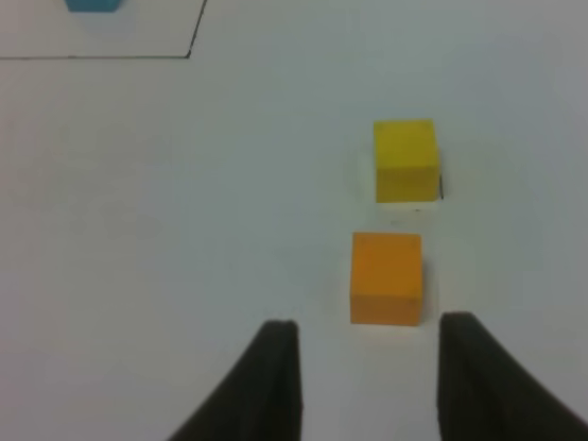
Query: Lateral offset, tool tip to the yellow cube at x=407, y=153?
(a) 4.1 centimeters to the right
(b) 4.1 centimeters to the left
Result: (a) 4.1 centimeters to the right
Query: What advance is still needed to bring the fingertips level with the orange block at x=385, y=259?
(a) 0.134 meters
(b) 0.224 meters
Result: (b) 0.224 meters
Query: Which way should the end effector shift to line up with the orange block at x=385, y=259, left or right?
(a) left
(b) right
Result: (b) right
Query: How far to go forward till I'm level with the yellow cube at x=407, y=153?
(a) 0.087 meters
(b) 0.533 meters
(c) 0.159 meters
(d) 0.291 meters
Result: (d) 0.291 meters
